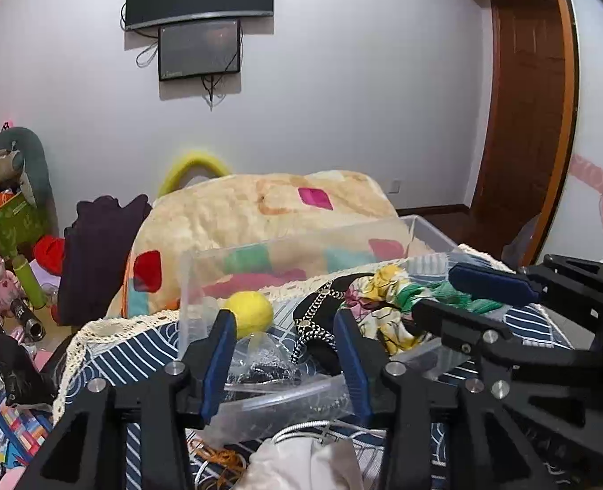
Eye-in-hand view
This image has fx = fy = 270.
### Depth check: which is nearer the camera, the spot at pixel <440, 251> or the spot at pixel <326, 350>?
spot at pixel <326, 350>

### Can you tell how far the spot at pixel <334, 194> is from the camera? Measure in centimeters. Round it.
76

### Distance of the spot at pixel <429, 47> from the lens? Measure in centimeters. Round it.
130

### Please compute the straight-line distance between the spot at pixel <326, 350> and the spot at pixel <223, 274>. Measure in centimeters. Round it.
12

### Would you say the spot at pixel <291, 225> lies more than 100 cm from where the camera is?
No

